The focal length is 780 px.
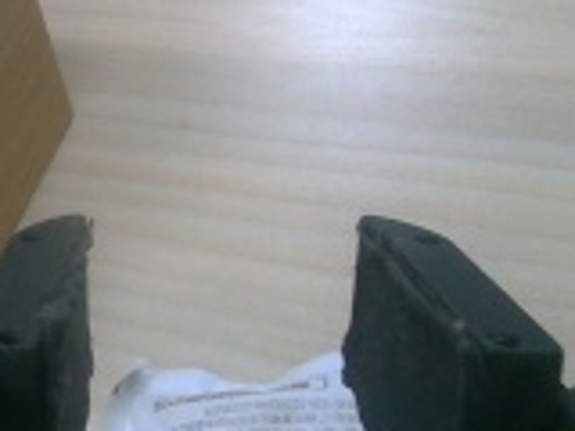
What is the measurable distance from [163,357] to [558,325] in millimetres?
85

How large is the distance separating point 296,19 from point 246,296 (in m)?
0.104

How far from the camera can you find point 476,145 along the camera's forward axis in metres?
0.213

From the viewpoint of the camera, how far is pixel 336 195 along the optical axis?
0.203 meters

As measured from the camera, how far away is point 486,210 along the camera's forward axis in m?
0.199

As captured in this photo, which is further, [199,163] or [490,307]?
[199,163]

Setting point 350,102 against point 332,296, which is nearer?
point 332,296

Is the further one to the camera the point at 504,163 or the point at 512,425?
the point at 504,163

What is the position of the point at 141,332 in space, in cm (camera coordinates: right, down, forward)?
(-3.4, 2.7, 17.7)

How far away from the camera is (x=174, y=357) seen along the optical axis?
0.568 feet

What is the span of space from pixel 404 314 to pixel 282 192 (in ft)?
0.388

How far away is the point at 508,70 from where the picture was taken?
23.0 cm

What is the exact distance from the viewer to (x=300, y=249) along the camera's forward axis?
0.631 ft

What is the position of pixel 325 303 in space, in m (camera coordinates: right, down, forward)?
(0.008, 0.020, 0.182)

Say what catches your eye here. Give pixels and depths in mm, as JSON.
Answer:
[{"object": "table", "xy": [468, 62], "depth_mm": 233}]

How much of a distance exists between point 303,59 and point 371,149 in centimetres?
4.1

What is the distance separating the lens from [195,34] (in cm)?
24.6

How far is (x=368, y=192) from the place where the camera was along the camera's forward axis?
204 mm
